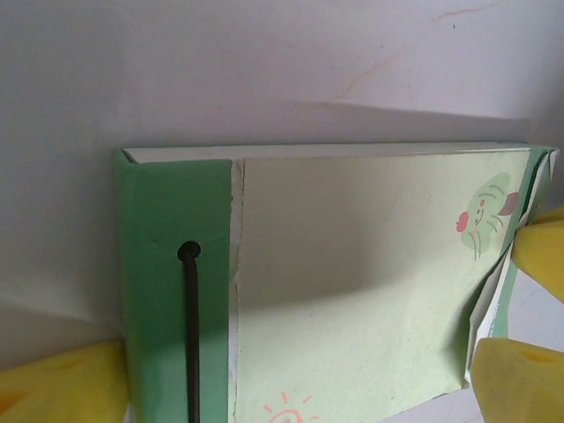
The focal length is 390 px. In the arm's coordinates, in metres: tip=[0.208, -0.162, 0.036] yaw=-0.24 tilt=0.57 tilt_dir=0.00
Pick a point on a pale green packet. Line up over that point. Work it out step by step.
Pale green packet: pixel (354, 295)
Going straight down, the gripper lands at: (290, 345)
Offset right in the image ≈ 0.020 m
Offset up in the image ≈ 0.008 m
Image right, in the arm's axes = (cos(yaw), sin(yaw)) = (cos(-0.24), sin(-0.24)) = (0.971, -0.238)
Image up, in the arm's axes = (-sin(yaw), cos(yaw)) = (0.238, 0.971)
Move = offset right × image right + offset up × image up = 0.020 × (0.971, -0.238) + 0.008 × (0.238, 0.971) = (0.021, 0.003) m
New position = tip + move = (0.208, -0.162) + (0.021, 0.003) = (0.229, -0.159) m
Distance to move = √(0.021² + 0.003²) = 0.021 m
Lined up before moving (within 0.02 m)? 0.021 ≥ 0.02, so no
